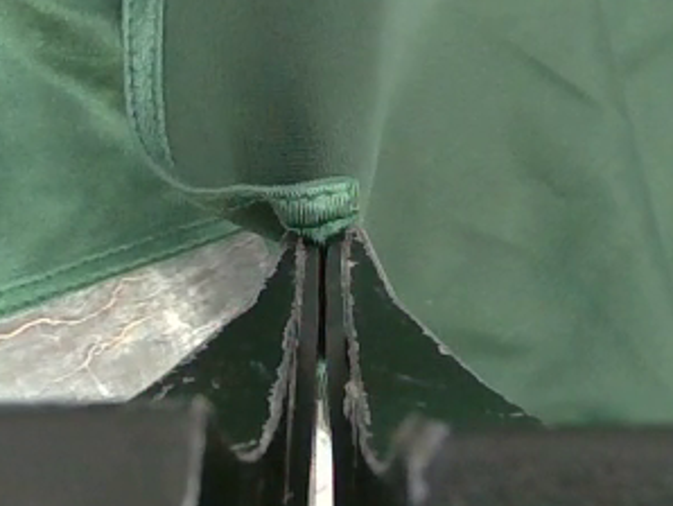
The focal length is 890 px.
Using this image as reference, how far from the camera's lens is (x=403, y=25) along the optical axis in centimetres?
22.5

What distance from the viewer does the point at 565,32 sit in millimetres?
252

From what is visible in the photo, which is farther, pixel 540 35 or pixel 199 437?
pixel 540 35

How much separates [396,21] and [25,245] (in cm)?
10.7

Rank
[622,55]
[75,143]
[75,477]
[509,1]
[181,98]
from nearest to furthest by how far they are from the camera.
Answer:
[75,477] → [181,98] → [75,143] → [509,1] → [622,55]

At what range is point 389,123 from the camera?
0.235 m

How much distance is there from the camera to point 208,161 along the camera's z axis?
0.186 metres

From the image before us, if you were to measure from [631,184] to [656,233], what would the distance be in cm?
2.1

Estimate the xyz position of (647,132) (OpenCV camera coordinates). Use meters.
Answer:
(0.099, -0.039, 0.281)

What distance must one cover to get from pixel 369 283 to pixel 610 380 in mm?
174

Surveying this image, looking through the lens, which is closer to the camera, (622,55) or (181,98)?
(181,98)

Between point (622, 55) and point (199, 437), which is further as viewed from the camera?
point (622, 55)

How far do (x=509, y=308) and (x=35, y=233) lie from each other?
13.3cm

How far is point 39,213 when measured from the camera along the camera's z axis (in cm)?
21.4

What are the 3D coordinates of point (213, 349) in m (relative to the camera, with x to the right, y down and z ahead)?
(-0.013, 0.010, 0.097)

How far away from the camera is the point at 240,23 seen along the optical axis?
0.628 feet

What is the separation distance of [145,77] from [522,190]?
11.9cm

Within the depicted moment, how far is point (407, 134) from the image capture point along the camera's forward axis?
0.786ft

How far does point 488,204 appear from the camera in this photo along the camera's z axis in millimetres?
253

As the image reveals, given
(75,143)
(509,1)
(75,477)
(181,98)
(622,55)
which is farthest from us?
(622,55)

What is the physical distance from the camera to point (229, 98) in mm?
188

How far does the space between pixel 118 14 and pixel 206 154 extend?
0.050 m

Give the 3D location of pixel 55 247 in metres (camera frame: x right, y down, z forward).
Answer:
(-0.069, -0.002, 0.218)
